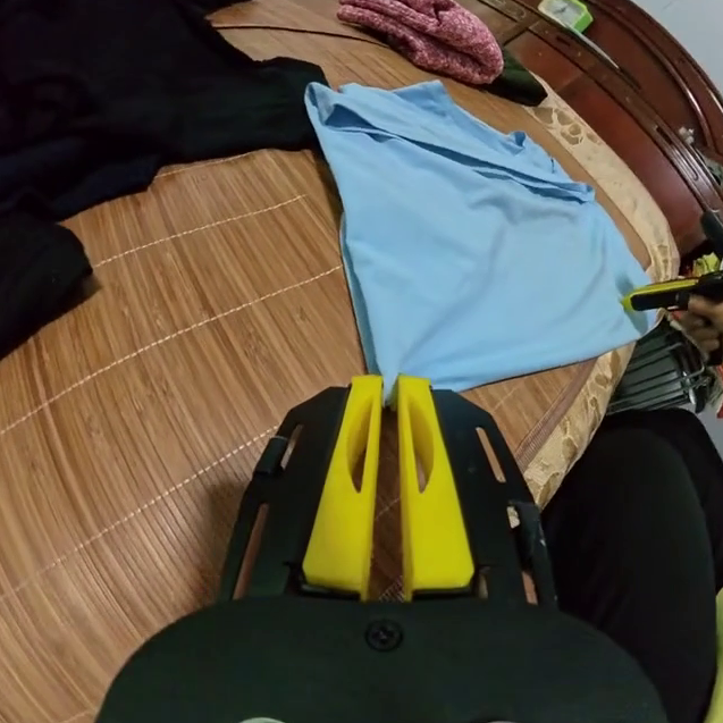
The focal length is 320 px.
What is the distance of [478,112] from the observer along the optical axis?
1.681 ft

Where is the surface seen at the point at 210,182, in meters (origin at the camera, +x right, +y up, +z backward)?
(-0.116, 0.138, -0.210)

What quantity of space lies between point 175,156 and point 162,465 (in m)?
0.23

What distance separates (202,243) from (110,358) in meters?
0.09

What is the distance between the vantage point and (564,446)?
0.23 meters

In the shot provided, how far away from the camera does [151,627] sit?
0.310 feet

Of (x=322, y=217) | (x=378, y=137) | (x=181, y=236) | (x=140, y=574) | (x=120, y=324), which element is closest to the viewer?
(x=140, y=574)

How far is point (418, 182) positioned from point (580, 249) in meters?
0.27

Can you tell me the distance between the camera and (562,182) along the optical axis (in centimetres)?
42.5

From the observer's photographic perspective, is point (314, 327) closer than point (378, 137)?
Yes

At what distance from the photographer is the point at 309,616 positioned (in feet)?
0.15

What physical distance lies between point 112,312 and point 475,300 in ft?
0.81

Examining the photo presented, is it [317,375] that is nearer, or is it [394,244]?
[317,375]

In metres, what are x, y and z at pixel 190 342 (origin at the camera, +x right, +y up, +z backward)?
(-0.093, 0.012, -0.161)

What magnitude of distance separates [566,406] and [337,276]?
22.2 cm

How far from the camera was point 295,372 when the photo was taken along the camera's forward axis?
176 millimetres

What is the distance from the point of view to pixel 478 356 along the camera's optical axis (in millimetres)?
219

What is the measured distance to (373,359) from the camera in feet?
0.62

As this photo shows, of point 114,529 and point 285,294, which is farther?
point 285,294

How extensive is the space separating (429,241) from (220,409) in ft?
0.66

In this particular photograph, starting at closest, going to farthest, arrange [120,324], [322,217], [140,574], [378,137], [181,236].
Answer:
[140,574] → [120,324] → [181,236] → [322,217] → [378,137]

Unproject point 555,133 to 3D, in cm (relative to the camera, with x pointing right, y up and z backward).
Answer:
(58.1, 72.4, -73.5)

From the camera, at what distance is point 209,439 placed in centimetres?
14.4
